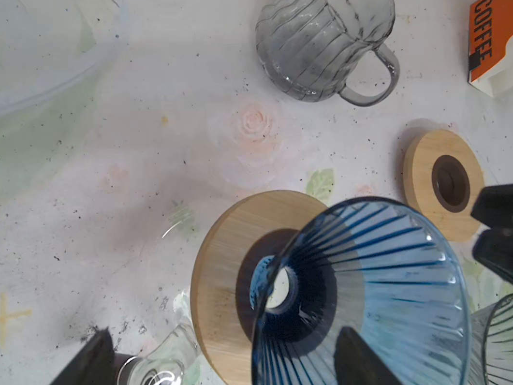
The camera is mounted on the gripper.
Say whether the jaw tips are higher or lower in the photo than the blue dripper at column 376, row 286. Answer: lower
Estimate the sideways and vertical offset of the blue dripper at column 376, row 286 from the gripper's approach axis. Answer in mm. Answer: right: 71 mm; down: 28 mm
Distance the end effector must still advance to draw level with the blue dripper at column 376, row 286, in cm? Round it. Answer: 5 cm
